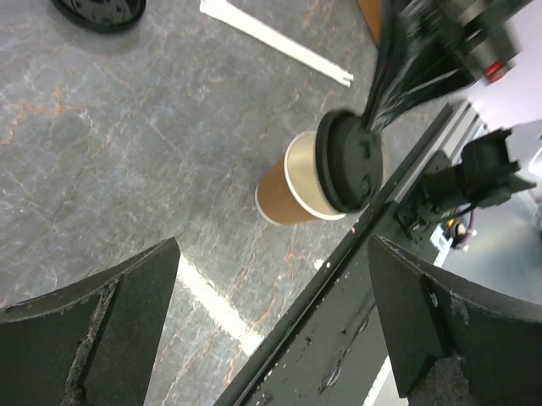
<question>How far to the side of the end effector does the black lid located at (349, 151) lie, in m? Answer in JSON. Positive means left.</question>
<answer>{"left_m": -0.057}</answer>
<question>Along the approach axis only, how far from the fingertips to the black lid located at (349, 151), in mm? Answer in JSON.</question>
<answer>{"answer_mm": 109}</answer>
